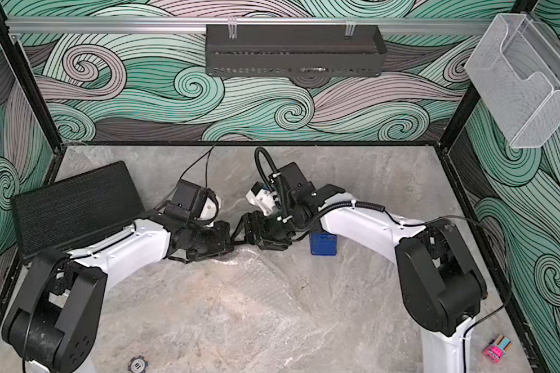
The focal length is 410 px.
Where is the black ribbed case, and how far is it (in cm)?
(48, 220), 99.6 cm
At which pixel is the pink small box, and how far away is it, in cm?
(494, 351), 82.1 cm
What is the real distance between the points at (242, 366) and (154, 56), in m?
0.766
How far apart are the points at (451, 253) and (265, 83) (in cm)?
70.9
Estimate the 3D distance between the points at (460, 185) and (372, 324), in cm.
56.4
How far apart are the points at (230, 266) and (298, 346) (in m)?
0.216
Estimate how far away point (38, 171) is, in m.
1.179
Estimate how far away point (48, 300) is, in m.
0.529
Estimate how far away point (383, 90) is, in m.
1.137
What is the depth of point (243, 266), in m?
0.857
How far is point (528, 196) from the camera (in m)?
0.945
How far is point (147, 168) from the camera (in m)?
1.181
